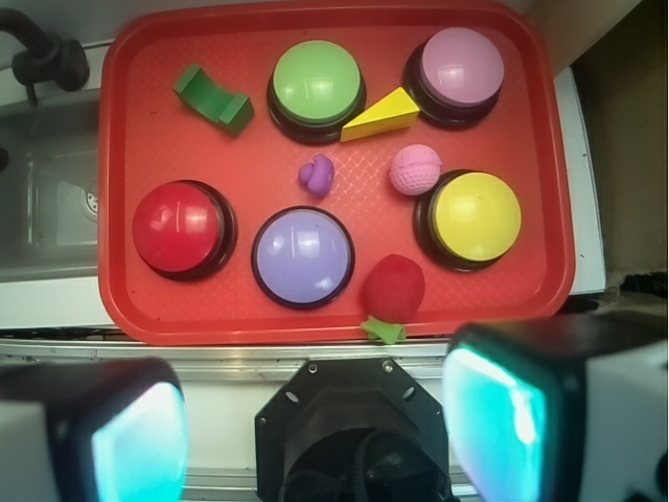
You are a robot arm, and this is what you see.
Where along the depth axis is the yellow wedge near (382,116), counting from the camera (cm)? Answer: 27.6 centimetres
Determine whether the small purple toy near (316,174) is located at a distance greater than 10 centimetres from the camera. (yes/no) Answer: Yes
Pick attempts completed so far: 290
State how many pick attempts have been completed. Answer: 290 pick attempts have been completed.
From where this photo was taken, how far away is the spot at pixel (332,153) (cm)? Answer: 30.2 centimetres
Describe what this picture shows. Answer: A red tray beside a sink holds several colourful round buttons and a few small toys, with parts of a robot gripper visible at the bottom.
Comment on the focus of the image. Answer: Tray in focus, gripper fingers blurry.
